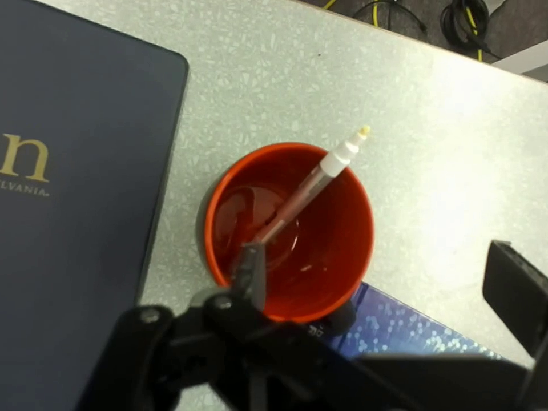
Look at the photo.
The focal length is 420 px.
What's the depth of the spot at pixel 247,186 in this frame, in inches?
10.4in

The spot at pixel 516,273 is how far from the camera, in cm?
13.5cm

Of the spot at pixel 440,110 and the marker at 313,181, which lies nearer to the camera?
the marker at 313,181

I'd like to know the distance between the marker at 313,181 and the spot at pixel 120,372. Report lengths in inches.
5.3in

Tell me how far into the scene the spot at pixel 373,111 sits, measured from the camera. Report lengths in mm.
315mm

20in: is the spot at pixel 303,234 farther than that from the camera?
no

